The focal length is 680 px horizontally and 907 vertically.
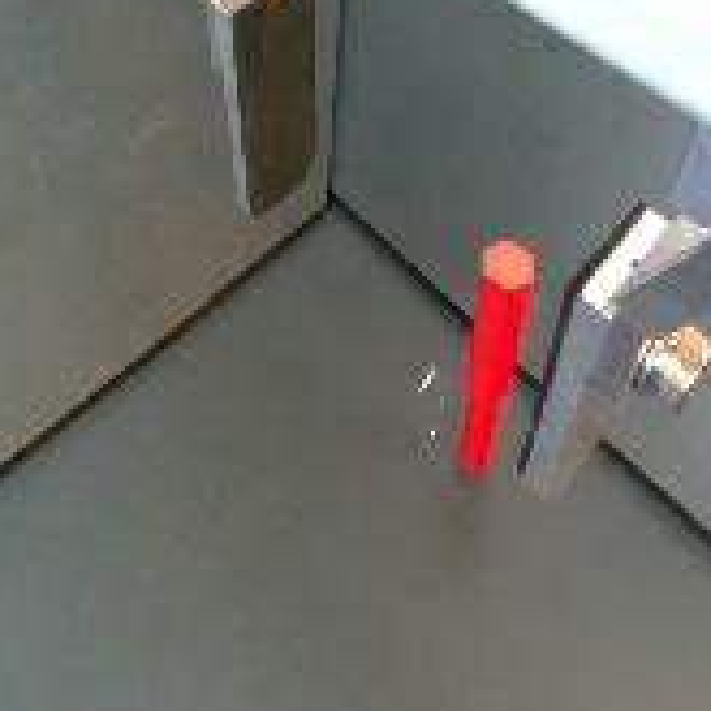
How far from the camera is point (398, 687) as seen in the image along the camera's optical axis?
0.287m

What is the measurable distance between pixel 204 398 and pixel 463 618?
0.540ft

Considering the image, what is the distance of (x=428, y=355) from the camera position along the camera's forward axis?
38.7 cm

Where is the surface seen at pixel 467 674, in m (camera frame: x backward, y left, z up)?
(-0.290, -0.050, -0.106)

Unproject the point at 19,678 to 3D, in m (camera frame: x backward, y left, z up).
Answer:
(-0.288, 0.148, -0.107)

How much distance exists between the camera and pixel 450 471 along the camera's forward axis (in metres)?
0.346

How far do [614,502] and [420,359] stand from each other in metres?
0.118

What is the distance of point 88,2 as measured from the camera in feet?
1.206

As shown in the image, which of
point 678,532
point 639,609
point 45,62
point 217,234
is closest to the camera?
point 639,609

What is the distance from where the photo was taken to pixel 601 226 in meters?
0.356

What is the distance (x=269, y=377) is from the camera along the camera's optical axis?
1.240 feet

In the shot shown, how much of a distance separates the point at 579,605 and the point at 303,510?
0.136 meters

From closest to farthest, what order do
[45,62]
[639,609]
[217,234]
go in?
1. [639,609]
2. [45,62]
3. [217,234]

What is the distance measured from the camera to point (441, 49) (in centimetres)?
41.0

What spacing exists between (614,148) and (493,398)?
128 mm

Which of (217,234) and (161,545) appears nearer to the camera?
(161,545)

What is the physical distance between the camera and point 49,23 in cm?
35.7

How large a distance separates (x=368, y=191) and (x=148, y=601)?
23.1cm

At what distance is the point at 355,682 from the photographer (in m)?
0.288

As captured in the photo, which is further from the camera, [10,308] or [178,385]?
[178,385]

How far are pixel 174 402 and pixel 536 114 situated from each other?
0.758 feet

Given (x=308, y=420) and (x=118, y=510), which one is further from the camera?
(x=308, y=420)

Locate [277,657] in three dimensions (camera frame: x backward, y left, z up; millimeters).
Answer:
(-294, 35, -101)
